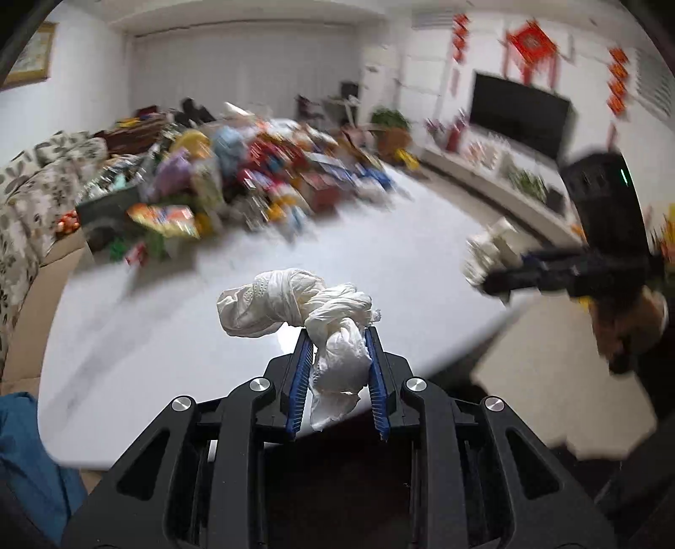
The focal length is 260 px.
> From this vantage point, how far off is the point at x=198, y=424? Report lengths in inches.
The point at x=198, y=424 sits about 2.4 inches away.
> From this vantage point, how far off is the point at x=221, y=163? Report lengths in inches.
The point at x=221, y=163 sits about 13.3 inches away.
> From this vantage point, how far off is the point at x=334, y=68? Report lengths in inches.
The point at x=334, y=68 sits about 148.7 inches away.
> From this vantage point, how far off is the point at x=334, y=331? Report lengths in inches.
The point at x=334, y=331 sits about 4.2 inches away.
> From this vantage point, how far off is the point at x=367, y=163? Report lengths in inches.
The point at x=367, y=163 sits about 21.3 inches away.
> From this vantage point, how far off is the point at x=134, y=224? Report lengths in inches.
The point at x=134, y=224 sits about 12.9 inches away.
